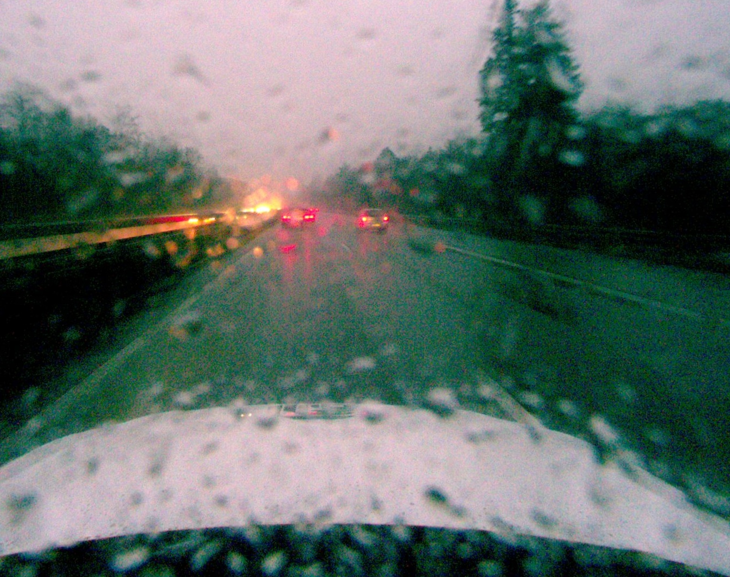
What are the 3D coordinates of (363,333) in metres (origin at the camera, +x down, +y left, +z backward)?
(0.52, 0.07, -6.64)

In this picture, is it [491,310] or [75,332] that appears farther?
[491,310]

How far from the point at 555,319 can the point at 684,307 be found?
2195 mm

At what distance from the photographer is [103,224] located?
969 cm

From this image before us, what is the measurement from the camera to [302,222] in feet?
89.1

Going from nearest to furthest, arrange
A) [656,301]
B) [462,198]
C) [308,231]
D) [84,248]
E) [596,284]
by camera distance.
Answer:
[656,301]
[84,248]
[596,284]
[308,231]
[462,198]

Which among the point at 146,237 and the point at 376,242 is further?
the point at 376,242

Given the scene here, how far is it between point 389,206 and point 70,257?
2257 cm

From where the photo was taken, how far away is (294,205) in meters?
27.0

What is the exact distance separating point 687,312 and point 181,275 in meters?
9.29

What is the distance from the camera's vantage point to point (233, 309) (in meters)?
8.11

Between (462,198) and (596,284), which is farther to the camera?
(462,198)

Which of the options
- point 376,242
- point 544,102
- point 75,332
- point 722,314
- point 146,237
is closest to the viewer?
point 75,332

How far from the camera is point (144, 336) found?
6.22 metres

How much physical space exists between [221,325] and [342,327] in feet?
5.13

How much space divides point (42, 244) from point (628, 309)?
30.0 feet

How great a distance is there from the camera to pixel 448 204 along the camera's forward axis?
33.9 metres

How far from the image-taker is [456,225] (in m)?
34.0

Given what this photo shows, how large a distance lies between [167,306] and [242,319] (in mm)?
1577

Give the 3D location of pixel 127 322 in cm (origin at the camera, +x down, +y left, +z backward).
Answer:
(47, 330, -706)

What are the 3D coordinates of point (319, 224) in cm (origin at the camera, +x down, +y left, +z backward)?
(-330, 253, -2730)

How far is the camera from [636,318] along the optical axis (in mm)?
7566

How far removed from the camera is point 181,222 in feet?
57.6
